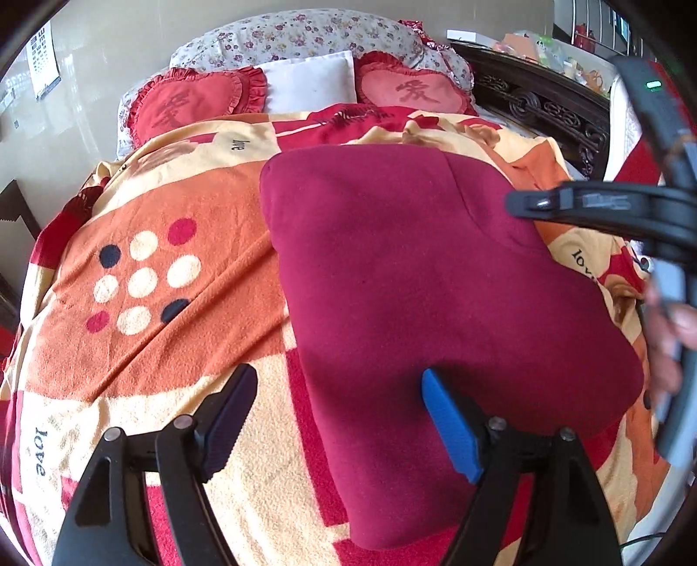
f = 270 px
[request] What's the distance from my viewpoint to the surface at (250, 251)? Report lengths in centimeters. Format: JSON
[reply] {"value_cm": 21.1}
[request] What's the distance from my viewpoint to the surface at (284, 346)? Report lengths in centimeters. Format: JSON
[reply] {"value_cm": 18.6}
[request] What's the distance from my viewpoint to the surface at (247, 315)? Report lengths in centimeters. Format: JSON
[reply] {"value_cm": 19.6}
